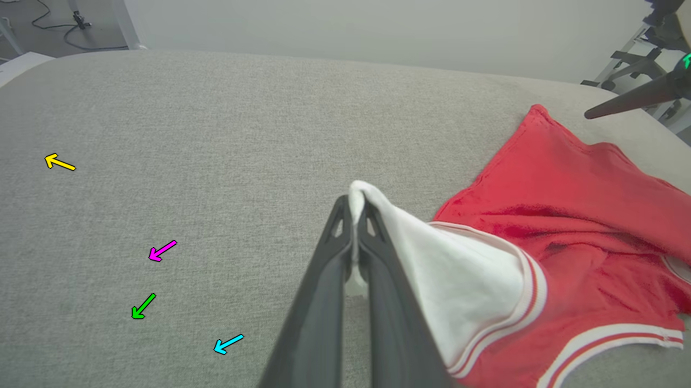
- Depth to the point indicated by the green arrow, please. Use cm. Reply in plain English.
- It's about 14.7 centimeters away.
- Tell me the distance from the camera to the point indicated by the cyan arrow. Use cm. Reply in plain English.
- 14.5 centimeters.
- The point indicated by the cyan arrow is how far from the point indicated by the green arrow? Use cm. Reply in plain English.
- Best guess: 5.3 centimeters.
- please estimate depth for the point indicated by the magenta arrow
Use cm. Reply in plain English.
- Somewhere near 16.6 centimeters.
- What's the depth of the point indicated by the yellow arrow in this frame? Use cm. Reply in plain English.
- Roughly 20.0 centimeters.
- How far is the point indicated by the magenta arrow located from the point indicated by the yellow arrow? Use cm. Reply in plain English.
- approx 13.7 centimeters
